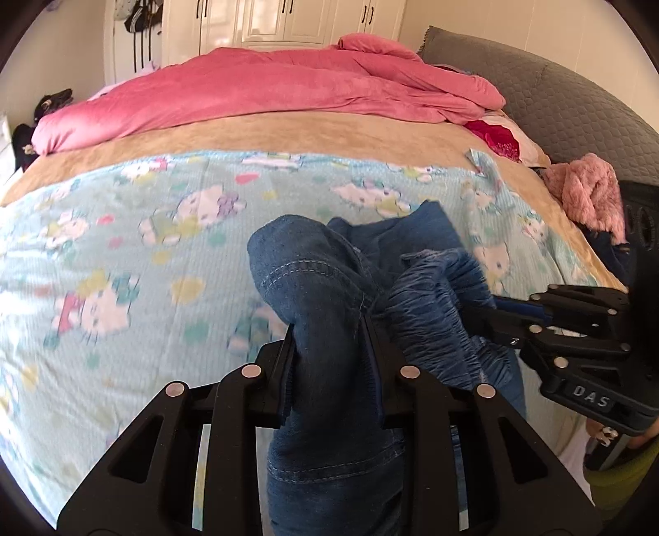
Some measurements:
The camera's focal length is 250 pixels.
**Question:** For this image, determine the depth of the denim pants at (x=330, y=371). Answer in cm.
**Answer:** about 9.6 centimeters

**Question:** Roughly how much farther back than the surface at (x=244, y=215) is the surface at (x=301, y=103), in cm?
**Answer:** about 30.5 centimeters

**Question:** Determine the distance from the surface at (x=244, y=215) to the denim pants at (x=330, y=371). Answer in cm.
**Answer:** about 22.2 centimeters

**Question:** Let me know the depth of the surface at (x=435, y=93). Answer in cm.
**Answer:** about 77.1 centimeters

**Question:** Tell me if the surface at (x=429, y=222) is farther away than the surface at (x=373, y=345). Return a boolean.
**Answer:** true

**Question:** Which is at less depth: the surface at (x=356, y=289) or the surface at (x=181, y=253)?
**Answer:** the surface at (x=356, y=289)

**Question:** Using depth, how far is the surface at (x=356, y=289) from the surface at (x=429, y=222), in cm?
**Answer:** about 10.3 centimeters

